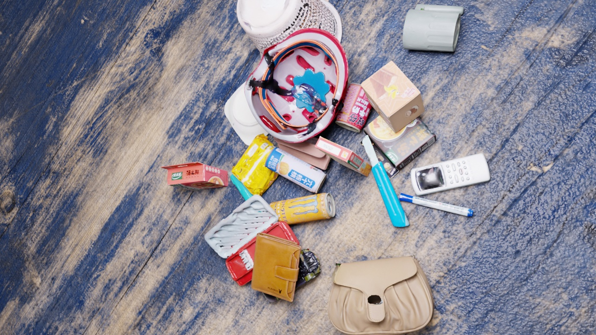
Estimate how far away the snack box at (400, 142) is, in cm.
91.4
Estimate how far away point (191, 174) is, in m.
1.041
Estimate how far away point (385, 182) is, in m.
0.893
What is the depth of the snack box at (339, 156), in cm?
89.3
